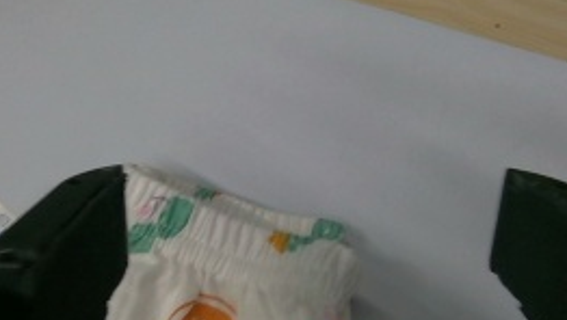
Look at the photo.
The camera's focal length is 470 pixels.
- Point (24, 249) is how far from the camera, in cm?
- 6.4 centimetres
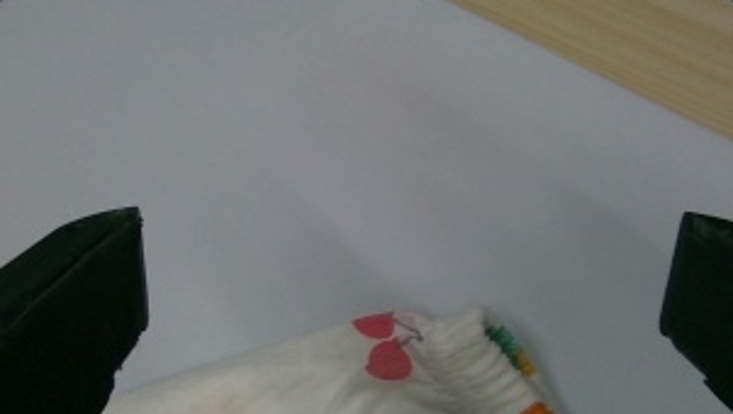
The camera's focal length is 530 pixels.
- Point (254, 366) is how far from the camera, in cm?
- 15.7 centimetres
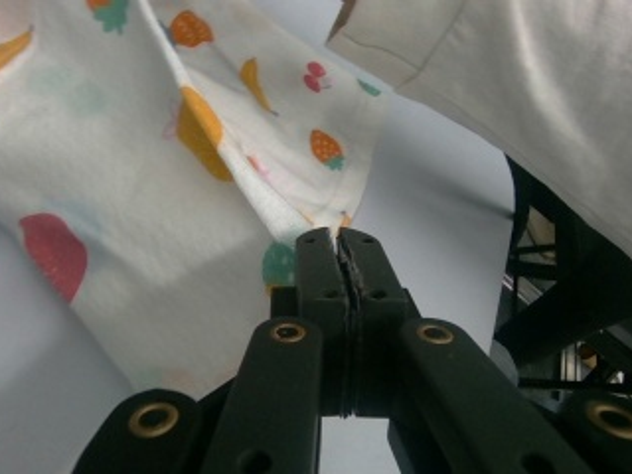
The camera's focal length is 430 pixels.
- Point (10, 129) is how far from the camera, in cm?
- 15.3 centimetres
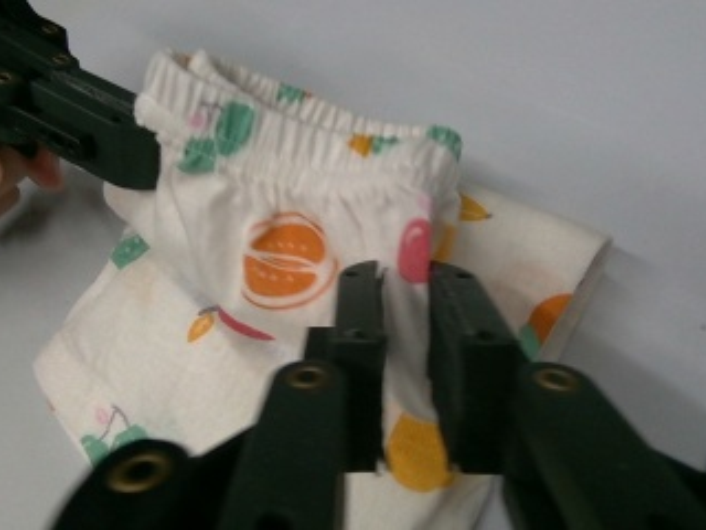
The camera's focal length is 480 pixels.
- The small white fruit-printed cotton garment located at (307, 255) is how far from the camera, in cm?
- 13.1 centimetres
